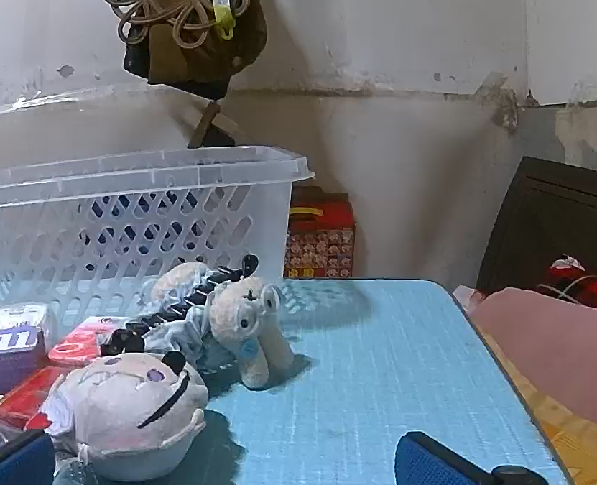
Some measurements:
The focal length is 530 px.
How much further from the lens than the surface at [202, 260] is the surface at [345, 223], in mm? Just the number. 919
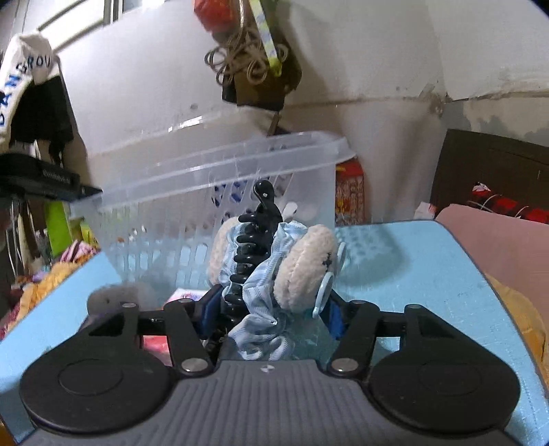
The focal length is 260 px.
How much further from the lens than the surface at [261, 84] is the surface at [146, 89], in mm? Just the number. 188
